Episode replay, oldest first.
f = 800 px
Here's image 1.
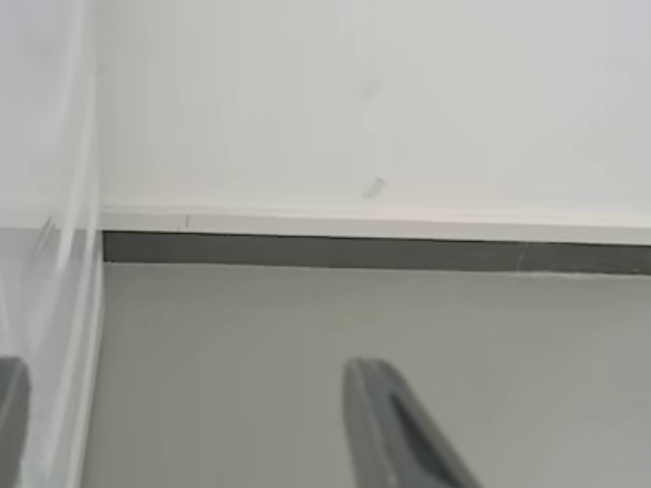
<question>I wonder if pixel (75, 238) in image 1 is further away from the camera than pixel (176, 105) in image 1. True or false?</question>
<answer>False</answer>
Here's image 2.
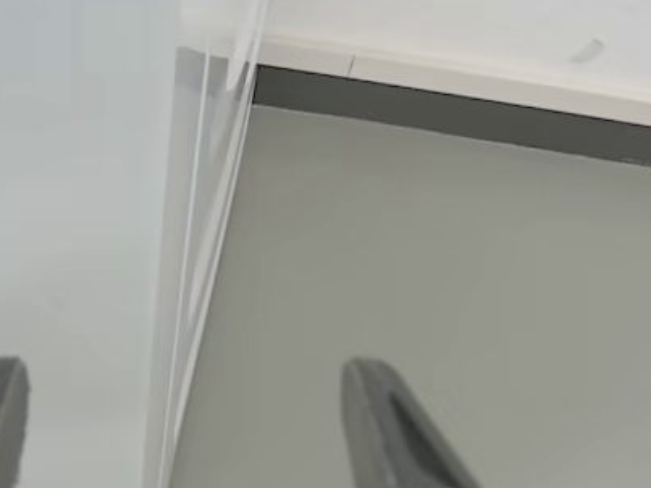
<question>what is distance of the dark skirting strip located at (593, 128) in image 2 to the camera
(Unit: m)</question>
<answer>0.865m</answer>
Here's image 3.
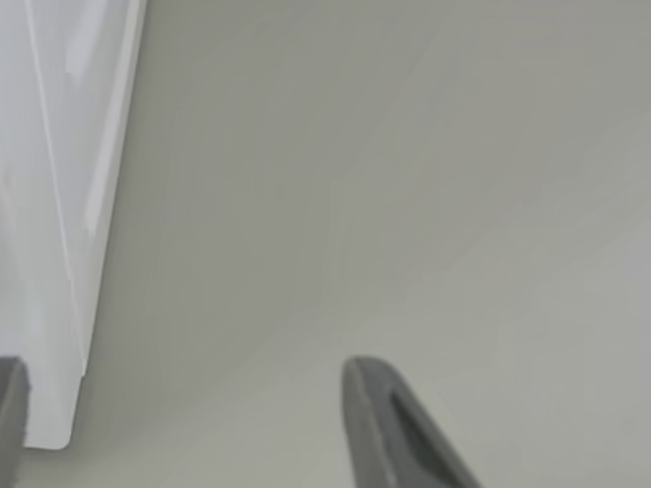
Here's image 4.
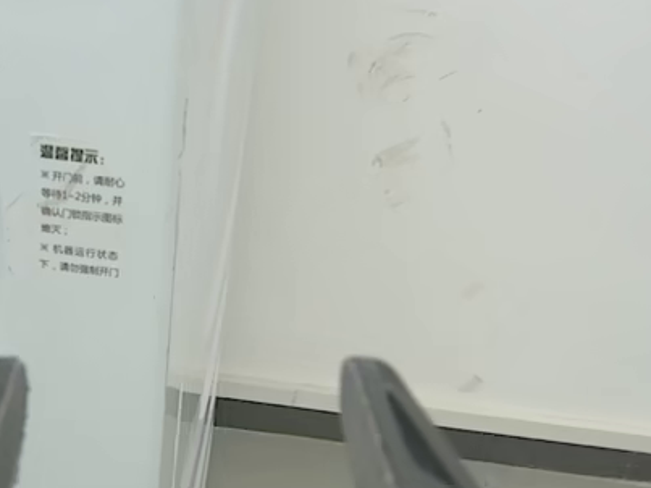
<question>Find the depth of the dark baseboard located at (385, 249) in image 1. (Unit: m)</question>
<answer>0.980m</answer>
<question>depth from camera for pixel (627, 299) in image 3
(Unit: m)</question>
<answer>0.529m</answer>
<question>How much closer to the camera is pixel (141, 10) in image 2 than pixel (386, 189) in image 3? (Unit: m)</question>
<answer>0.400m</answer>
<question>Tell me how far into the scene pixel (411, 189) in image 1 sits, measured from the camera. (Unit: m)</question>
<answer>0.948m</answer>
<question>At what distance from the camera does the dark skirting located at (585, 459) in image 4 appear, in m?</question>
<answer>1.017m</answer>
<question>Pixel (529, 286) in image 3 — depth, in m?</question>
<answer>0.525m</answer>
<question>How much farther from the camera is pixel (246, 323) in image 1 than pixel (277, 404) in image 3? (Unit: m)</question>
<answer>0.432m</answer>
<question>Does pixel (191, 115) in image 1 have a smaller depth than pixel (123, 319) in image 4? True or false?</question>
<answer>False</answer>
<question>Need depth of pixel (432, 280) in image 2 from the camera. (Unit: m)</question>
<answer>0.705m</answer>
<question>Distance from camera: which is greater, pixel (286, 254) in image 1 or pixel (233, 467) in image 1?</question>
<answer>Pixel (286, 254) in image 1</answer>
